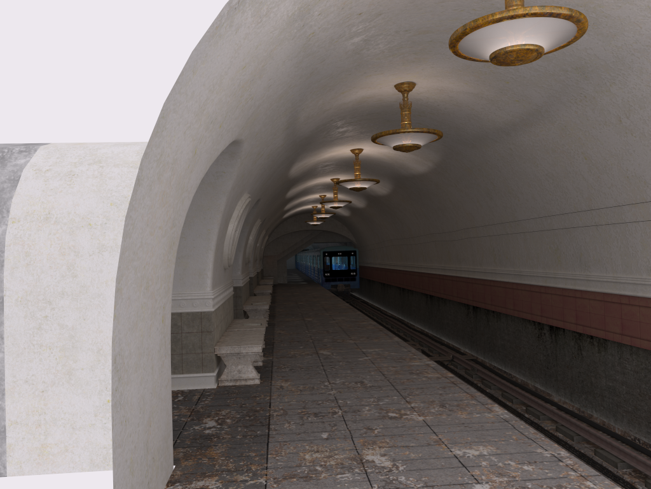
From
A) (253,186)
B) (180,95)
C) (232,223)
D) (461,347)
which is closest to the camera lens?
(180,95)

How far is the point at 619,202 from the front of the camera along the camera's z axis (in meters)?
7.48

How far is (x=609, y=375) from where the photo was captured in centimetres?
833

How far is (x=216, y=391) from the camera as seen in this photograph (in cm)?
695

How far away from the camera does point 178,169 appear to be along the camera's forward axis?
379 centimetres

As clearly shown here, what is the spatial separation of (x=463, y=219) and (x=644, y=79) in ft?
25.7

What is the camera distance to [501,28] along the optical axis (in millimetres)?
4012

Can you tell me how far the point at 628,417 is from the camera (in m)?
7.91

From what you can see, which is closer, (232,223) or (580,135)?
(580,135)

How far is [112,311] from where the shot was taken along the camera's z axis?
448 centimetres

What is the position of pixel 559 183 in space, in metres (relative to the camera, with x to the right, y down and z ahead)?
(3.59, -0.94, 8.65)

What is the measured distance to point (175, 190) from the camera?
3916mm

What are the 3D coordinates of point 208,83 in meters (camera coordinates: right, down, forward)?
(-0.73, -1.01, 3.53)

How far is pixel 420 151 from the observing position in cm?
1191

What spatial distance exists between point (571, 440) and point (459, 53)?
5.81 meters

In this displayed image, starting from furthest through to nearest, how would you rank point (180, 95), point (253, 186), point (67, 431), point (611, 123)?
point (253, 186)
point (611, 123)
point (67, 431)
point (180, 95)

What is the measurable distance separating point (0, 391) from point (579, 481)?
4368 mm

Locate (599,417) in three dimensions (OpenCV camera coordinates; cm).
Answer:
(419, 264, 864)

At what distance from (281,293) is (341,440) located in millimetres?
20165

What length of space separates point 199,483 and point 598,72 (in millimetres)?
5640

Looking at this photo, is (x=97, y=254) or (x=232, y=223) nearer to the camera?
(x=97, y=254)

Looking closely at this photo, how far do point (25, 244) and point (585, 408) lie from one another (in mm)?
8388

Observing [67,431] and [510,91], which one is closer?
[67,431]
